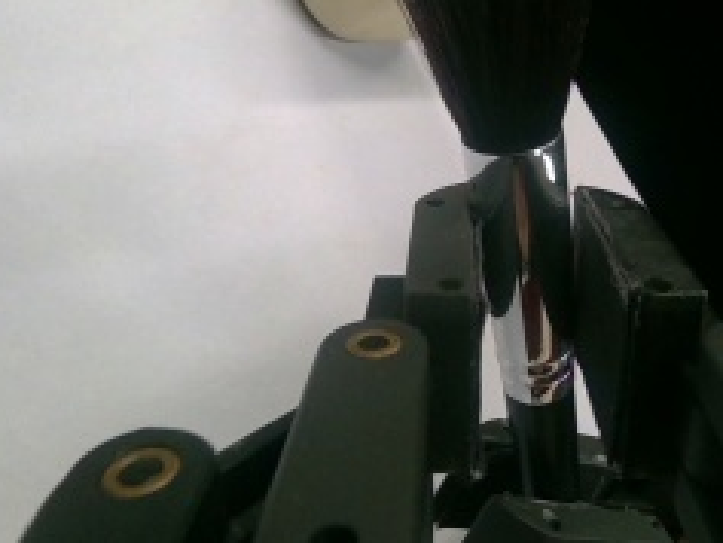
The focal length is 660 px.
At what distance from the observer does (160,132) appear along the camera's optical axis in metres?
0.215

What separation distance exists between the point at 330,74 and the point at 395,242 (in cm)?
7.9

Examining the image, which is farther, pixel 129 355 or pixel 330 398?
pixel 129 355

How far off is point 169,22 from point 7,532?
0.164m

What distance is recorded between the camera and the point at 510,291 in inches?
3.92

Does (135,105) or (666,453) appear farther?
(135,105)

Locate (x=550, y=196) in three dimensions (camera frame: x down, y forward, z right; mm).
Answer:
(-11, 94, 28)

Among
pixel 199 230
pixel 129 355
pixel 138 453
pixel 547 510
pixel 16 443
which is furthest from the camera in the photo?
pixel 199 230

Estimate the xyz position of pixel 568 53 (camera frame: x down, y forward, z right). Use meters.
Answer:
(-0.030, 0.086, 0.028)

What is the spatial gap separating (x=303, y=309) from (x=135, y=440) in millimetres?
159

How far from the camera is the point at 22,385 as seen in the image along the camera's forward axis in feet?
0.534

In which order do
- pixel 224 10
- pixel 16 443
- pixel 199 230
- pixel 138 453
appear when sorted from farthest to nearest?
1. pixel 224 10
2. pixel 199 230
3. pixel 16 443
4. pixel 138 453

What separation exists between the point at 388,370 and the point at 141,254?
141mm

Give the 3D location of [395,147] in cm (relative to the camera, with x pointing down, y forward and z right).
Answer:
(-5.5, 29.4, 1.6)

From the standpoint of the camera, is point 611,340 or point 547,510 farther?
point 547,510

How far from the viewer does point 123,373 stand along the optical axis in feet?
0.586

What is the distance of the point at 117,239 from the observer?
0.192 m

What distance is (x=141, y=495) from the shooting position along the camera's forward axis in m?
0.059

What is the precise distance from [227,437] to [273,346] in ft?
0.107

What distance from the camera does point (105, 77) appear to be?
8.26 inches

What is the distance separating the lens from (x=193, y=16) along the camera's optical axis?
0.244 metres

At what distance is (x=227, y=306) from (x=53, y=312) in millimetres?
48

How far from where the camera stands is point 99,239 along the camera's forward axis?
18.8 cm
